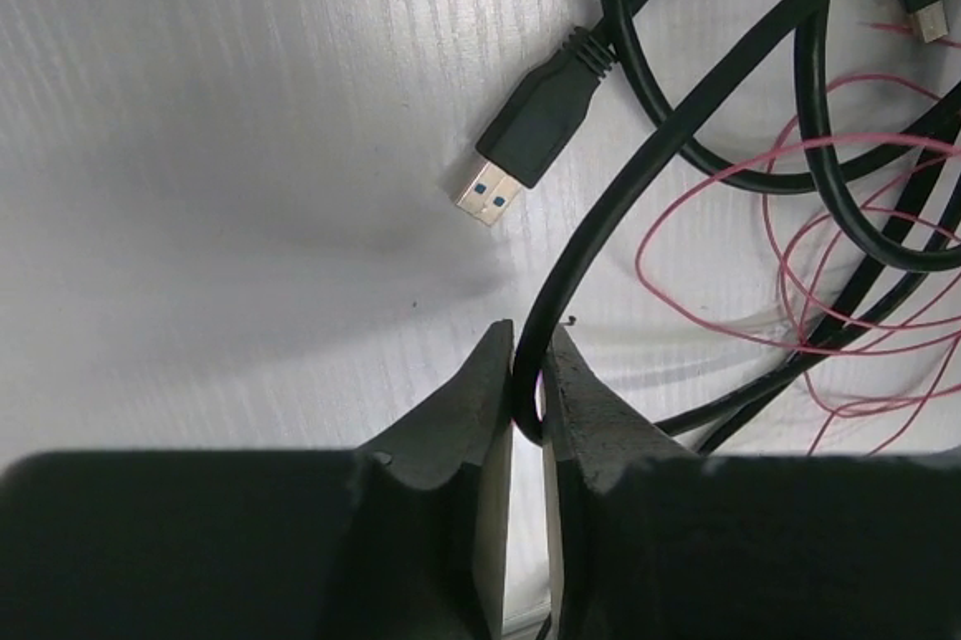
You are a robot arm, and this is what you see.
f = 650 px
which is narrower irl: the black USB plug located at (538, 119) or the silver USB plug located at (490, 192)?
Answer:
The silver USB plug
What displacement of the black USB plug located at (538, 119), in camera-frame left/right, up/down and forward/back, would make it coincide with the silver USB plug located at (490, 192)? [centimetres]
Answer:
1.1 cm left, 1.5 cm down, 0.9 cm forward
